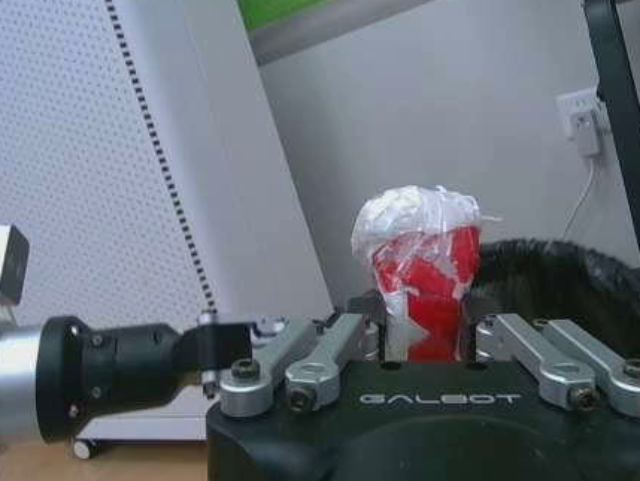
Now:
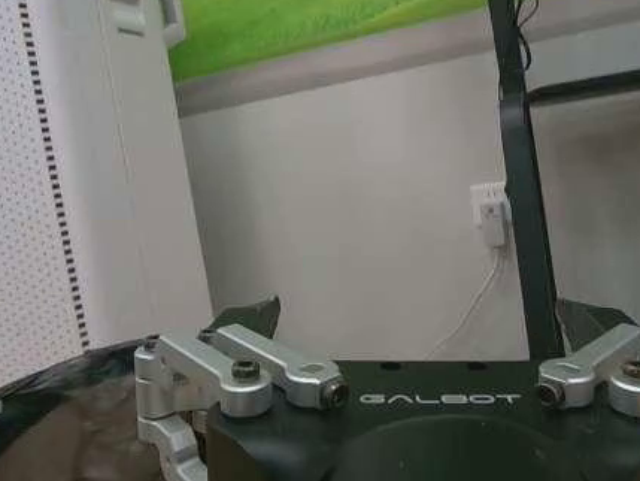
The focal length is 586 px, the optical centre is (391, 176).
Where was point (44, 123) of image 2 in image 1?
[136, 83]
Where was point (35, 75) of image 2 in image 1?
[120, 38]
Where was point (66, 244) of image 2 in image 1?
[174, 196]
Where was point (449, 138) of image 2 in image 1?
[530, 50]
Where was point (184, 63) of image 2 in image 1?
[252, 12]
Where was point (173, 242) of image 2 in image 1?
[270, 186]
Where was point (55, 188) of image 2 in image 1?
[156, 145]
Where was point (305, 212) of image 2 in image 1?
[390, 145]
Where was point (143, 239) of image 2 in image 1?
[242, 185]
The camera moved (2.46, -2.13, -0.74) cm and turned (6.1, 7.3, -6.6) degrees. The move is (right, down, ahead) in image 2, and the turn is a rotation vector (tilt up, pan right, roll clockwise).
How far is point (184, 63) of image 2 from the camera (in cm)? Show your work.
In image 1: (252, 12)
Lens distortion: small
Corrected for the turn = (252, 12) rotated by (-6.1, -7.3, 6.6) degrees = (192, 54)
Parallax in y = 54 − 63 = -9 px, too small to triangulate
Depth by eye ≈ 134.8 cm
